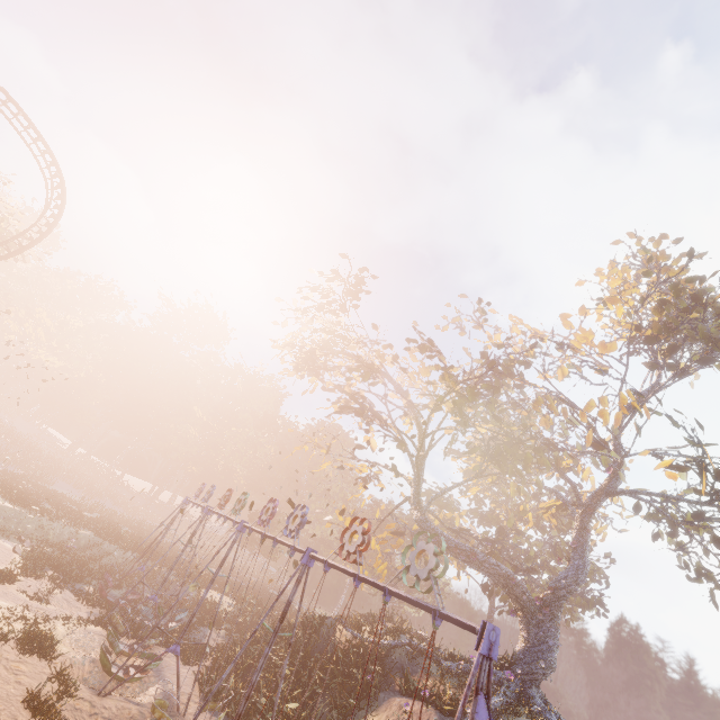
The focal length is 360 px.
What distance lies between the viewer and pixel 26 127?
27.7 metres

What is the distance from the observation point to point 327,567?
944 centimetres

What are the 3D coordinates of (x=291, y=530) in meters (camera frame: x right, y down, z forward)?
(-2.23, 5.59, 11.80)

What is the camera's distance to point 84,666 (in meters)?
13.2

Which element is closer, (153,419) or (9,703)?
(9,703)

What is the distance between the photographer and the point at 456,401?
19781 millimetres

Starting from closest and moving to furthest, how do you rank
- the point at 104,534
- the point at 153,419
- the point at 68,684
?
the point at 68,684 < the point at 104,534 < the point at 153,419

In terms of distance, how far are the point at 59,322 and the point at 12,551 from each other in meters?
50.5

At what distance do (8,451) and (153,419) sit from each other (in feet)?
69.9

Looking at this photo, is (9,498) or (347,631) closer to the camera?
(347,631)

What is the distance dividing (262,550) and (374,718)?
38.3 metres

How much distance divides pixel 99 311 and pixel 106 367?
37.5 ft

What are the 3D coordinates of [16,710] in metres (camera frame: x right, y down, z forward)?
(-8.83, 9.00, 9.25)

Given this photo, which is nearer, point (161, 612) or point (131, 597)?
point (161, 612)

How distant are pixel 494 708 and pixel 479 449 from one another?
1209cm

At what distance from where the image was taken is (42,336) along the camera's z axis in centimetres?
5500

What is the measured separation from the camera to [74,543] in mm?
26766

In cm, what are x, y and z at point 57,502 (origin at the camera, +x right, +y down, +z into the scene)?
(-2813, 1326, 3353)

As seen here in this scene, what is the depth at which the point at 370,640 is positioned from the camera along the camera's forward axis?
708 inches

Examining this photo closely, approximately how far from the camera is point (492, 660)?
549cm

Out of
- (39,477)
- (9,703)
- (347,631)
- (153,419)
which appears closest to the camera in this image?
(9,703)

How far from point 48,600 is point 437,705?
58.1 feet

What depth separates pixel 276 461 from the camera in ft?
226
